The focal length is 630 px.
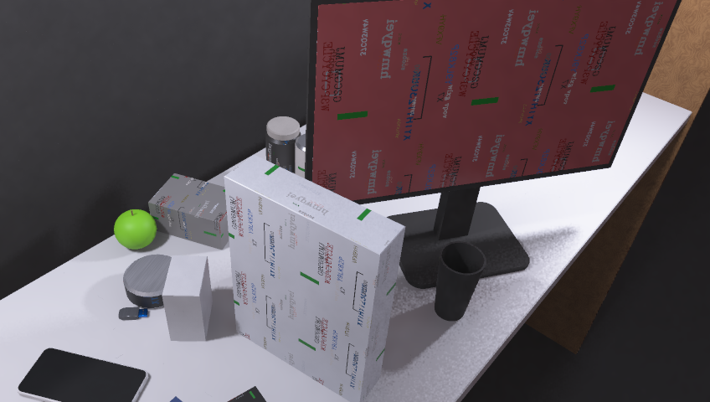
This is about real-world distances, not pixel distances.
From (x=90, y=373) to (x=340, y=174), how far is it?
16.89 inches

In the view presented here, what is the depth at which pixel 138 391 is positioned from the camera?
2.716 ft

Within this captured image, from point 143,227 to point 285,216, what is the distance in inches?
15.25

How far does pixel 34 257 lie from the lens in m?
1.14

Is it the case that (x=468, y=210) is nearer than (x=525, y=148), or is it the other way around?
(x=525, y=148)

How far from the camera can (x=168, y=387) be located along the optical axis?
844mm

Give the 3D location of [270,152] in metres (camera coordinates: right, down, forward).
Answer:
(-0.147, -0.085, 1.097)

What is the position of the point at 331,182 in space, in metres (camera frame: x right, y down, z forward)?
(-0.034, -0.027, 0.909)

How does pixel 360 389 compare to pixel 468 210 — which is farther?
pixel 468 210

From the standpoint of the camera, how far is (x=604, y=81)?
0.94 meters

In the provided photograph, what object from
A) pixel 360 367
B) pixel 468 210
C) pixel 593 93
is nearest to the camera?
pixel 360 367

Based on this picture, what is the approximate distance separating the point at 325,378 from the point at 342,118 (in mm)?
347

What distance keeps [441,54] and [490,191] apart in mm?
445

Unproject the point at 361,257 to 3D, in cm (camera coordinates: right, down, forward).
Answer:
(0.7, 6.0, 67.2)

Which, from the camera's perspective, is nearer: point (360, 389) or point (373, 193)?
point (360, 389)

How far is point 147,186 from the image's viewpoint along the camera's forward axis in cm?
127.8

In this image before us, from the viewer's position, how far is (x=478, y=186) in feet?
3.31

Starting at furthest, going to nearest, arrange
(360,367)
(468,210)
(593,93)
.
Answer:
(468,210) > (593,93) > (360,367)

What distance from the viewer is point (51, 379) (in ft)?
2.73

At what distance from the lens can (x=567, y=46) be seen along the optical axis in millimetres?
875

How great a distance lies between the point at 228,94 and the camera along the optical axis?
1337 mm

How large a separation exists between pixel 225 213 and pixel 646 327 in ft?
5.77

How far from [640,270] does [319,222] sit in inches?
82.06
